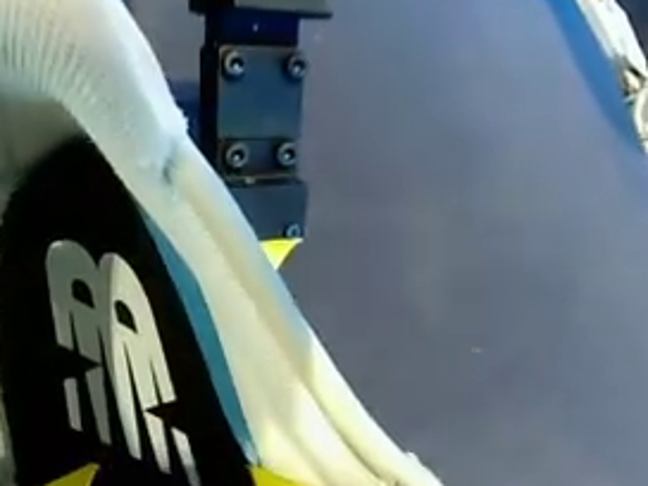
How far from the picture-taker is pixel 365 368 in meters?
0.17

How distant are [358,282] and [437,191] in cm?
5.8

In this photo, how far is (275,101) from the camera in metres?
0.11

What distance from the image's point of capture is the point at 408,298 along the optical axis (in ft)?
0.62

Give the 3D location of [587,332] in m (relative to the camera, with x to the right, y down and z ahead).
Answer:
(0.142, 0.042, 0.238)

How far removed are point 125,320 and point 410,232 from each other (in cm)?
12.8

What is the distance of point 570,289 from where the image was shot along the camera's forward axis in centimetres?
23.8

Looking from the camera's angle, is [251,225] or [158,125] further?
[251,225]

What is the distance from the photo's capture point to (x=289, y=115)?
0.11 meters

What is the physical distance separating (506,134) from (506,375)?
0.12 m

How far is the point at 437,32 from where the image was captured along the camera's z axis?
0.24 m

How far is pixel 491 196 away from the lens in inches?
8.84

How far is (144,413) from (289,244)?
0.163 feet

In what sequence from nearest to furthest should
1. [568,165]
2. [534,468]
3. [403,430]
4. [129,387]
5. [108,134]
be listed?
[108,134] → [129,387] → [403,430] → [534,468] → [568,165]

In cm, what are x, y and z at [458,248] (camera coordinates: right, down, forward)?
(5.7, 0.2, 20.6)

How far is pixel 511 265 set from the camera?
0.719 ft

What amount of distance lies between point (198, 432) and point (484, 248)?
15.6 centimetres

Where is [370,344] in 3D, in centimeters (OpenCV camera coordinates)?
(1.7, 3.5, 17.5)

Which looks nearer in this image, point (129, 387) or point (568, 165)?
point (129, 387)

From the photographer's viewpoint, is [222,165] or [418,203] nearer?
[222,165]

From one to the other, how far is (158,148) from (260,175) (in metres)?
0.05

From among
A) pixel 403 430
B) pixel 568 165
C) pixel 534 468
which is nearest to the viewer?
pixel 403 430

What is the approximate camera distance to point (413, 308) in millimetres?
188
